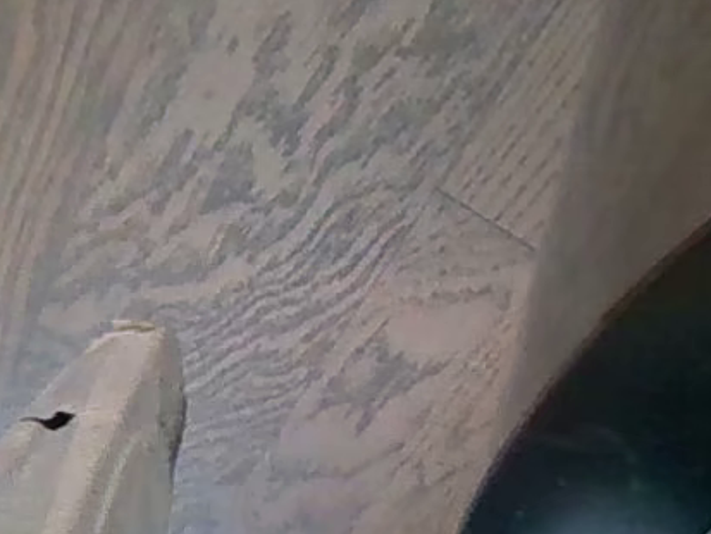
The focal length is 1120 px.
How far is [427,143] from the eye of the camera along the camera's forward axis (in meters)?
0.466

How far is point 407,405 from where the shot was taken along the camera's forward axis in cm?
54.1

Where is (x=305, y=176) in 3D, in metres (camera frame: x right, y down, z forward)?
(-0.020, -0.037, 0.490)

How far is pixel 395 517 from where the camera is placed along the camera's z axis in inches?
23.01

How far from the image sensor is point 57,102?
1.662ft

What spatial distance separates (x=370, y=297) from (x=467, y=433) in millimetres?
86

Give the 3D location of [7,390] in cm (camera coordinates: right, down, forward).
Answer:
(-18.4, 6.7, 61.2)

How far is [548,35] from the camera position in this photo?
428mm

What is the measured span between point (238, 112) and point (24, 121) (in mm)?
101

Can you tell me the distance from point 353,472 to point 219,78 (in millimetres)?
214

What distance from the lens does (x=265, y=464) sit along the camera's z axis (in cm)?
59.0

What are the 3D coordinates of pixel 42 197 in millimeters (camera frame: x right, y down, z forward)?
(-142, -30, 536)

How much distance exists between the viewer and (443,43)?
1.450 ft

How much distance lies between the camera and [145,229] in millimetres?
530

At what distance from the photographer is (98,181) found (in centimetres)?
52.2

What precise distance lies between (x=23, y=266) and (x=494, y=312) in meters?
0.232
